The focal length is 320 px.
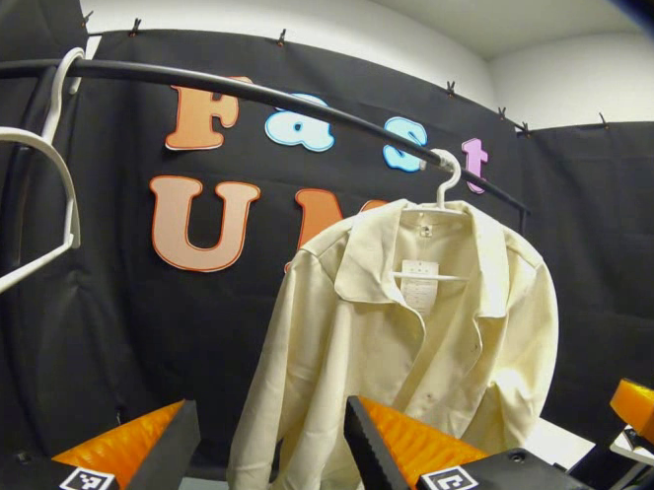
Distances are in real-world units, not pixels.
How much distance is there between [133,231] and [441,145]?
1.236 m

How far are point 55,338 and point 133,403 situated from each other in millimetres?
486

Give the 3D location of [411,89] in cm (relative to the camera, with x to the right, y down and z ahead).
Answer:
(40.5, -77.5, 120.6)

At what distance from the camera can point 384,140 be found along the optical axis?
1.146 ft

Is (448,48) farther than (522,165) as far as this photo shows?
Yes

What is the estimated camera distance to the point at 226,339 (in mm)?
948

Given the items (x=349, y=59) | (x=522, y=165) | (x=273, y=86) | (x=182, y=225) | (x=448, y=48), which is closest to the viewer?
(x=182, y=225)

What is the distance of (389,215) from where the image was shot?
39.9 centimetres

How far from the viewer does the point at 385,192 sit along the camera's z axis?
1.107 m

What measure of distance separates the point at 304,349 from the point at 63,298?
746 millimetres

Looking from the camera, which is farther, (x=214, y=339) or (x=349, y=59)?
(x=349, y=59)

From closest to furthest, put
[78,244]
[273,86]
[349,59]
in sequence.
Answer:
[78,244]
[273,86]
[349,59]

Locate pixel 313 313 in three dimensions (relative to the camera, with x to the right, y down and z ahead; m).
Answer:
(-0.016, 0.098, 0.393)

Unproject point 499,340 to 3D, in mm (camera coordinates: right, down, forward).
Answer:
(246, 142, 373)

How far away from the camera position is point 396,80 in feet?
3.869

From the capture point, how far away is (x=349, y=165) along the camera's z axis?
3.496ft

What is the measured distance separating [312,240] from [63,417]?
35.56 inches

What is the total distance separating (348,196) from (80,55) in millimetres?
942

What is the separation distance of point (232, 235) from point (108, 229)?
409mm

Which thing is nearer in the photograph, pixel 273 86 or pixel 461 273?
pixel 461 273

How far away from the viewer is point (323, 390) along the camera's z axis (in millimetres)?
358

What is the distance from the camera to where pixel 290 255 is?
0.988 m

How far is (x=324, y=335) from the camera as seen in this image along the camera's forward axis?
0.387 metres
